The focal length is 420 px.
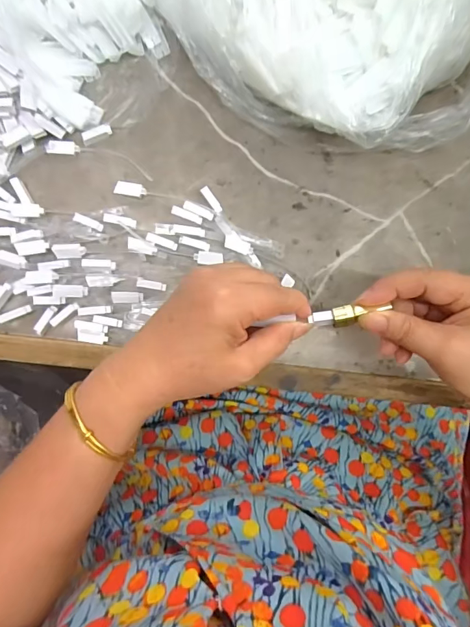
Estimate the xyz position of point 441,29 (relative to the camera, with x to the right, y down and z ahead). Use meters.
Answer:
(0.139, -0.191, 0.283)

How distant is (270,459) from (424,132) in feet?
0.963

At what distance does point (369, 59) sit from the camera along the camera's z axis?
0.316m

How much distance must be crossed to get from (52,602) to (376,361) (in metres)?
0.287

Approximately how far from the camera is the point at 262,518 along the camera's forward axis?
26.8cm

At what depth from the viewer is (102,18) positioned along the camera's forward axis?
1.063 ft

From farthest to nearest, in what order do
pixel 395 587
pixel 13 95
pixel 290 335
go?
pixel 13 95 → pixel 290 335 → pixel 395 587

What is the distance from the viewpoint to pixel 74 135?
1.124 ft

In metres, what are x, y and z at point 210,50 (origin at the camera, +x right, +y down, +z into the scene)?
(-0.019, -0.197, 0.315)

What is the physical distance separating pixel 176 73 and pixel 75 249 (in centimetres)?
17.1

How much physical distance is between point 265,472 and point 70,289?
0.217 m

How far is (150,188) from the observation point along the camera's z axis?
349 millimetres

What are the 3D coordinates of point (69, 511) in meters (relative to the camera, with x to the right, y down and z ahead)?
(-0.099, 0.118, 0.250)

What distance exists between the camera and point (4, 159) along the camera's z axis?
33.8 centimetres

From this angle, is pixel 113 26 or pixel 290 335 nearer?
pixel 290 335

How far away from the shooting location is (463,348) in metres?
0.250

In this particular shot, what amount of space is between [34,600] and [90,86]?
0.373 meters

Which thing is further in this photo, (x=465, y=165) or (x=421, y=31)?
(x=465, y=165)

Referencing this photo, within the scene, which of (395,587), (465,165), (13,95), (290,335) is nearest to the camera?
(395,587)

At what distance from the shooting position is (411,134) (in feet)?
1.095

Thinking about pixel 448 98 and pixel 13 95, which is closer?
pixel 13 95

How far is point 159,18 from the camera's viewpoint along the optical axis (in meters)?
0.344

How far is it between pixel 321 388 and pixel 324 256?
0.111 meters
